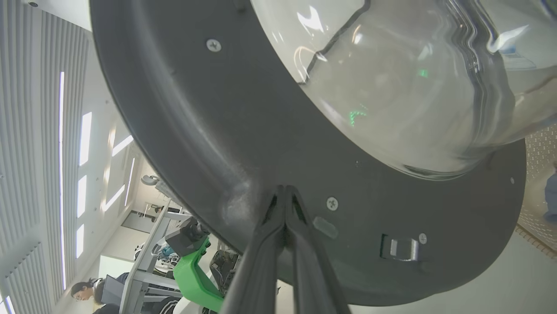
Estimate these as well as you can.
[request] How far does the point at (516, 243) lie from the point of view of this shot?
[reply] 15.4 in
